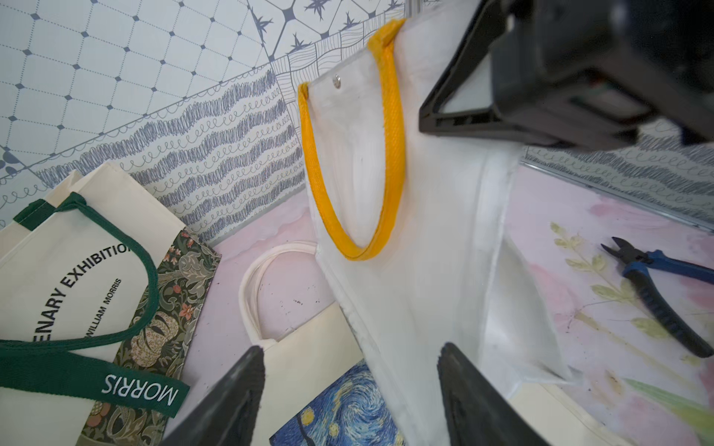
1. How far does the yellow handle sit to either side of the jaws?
The left-right offset of the yellow handle with respect to the end effector is 1.8 centimeters to the right.
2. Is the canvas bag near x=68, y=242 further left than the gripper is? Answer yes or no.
Yes
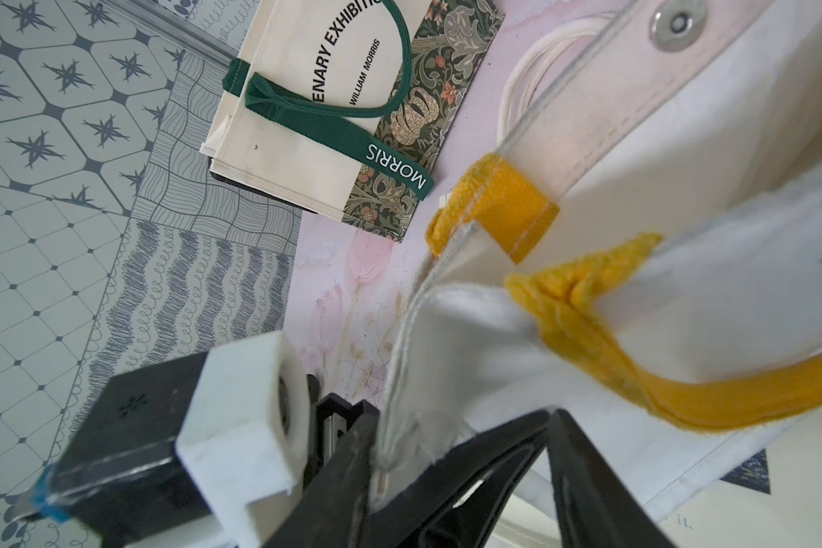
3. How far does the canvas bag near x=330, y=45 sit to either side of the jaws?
The left-right offset of the canvas bag near x=330, y=45 with respect to the end effector is 15.2 centimeters to the left.
